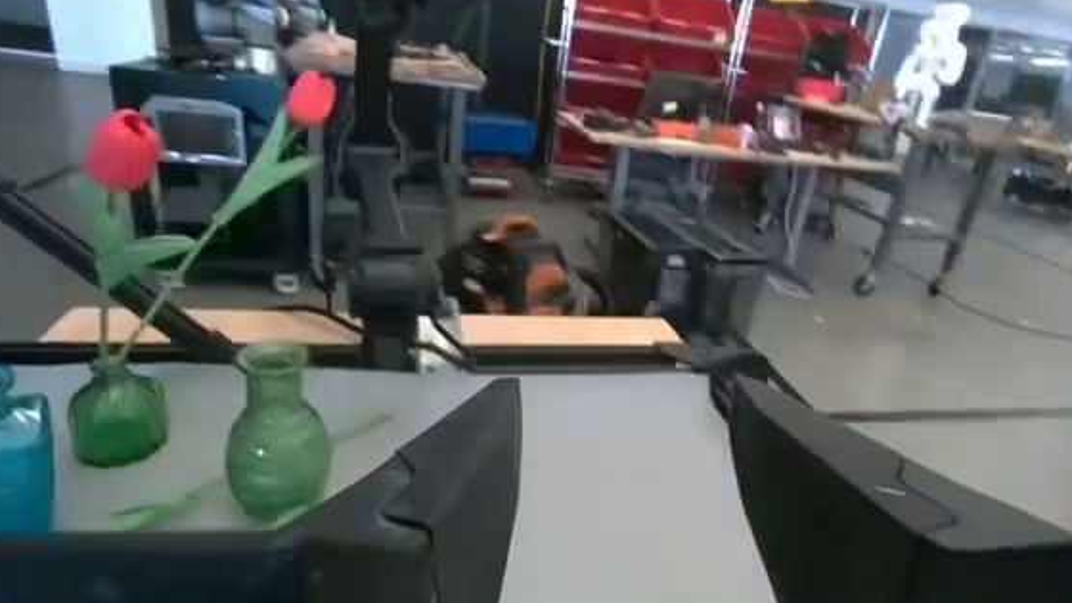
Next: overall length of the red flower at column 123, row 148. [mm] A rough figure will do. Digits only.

44

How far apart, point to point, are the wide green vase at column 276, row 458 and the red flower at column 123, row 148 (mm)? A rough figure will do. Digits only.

230

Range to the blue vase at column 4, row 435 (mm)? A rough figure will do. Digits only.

382

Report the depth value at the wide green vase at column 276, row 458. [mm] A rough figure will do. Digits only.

445

